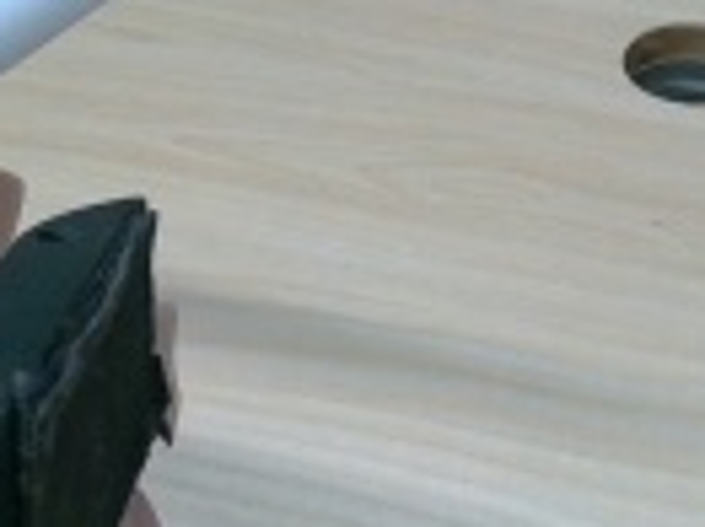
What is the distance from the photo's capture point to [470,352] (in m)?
0.338

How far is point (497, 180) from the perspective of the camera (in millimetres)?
387

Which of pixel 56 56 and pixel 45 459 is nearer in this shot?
pixel 45 459

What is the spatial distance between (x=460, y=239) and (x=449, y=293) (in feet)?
0.076

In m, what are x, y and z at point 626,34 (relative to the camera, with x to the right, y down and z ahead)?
(0.104, -0.086, 0.436)

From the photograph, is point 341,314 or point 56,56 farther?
point 56,56

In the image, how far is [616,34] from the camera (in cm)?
43.7

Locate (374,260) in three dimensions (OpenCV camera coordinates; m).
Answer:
(0.007, -0.001, 0.369)

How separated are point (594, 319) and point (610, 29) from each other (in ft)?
0.482

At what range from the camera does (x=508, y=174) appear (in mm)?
389

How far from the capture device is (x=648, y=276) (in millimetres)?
351

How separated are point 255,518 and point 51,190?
0.159 m

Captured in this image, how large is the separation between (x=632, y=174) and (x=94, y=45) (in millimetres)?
222

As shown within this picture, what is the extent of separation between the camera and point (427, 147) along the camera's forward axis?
0.403 metres

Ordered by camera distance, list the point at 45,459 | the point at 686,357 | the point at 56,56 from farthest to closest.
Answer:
the point at 56,56 → the point at 686,357 → the point at 45,459

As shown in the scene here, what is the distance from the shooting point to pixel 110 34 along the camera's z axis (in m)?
0.475

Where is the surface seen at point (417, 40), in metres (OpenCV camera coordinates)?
(0.025, -0.086, 0.448)

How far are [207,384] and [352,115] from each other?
12.6cm

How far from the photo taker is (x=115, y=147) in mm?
422

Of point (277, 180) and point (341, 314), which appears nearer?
point (341, 314)

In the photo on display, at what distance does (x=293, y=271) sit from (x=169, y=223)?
50 mm

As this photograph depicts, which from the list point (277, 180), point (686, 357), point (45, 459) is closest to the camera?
point (45, 459)

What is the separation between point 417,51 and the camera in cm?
44.4
